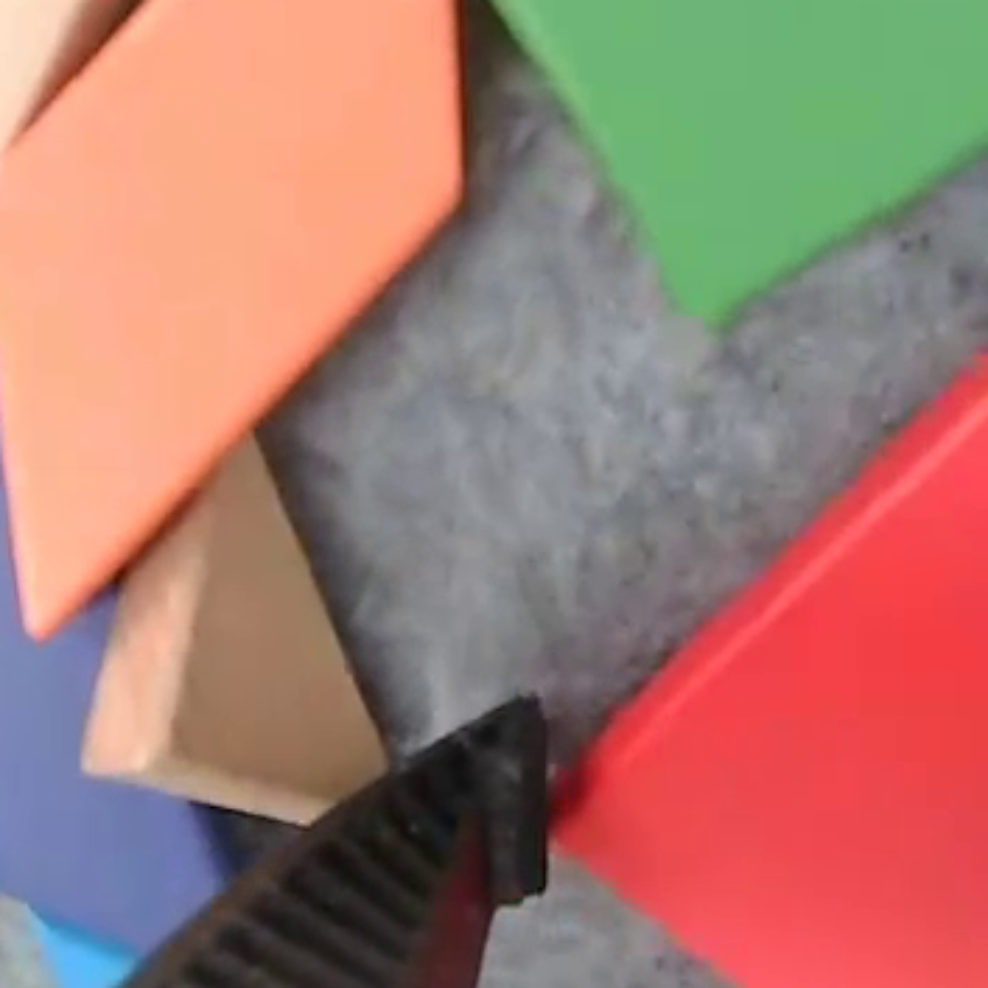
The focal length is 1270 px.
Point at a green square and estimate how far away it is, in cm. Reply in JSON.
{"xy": [768, 65], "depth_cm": 9.6}
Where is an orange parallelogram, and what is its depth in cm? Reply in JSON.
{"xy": [225, 261], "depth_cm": 9.8}
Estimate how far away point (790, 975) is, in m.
0.13
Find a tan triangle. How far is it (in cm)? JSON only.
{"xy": [225, 681], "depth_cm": 11.2}
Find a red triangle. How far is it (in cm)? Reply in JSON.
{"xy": [866, 681], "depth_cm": 11.5}
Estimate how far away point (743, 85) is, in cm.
9.6
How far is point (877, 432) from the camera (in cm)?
11.6
